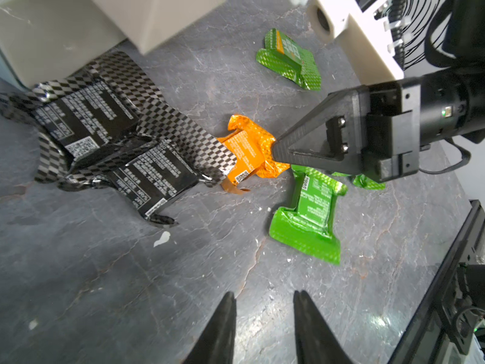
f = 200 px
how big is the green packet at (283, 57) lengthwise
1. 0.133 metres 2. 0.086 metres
2
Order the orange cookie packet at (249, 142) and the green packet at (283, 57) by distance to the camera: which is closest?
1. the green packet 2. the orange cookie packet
2
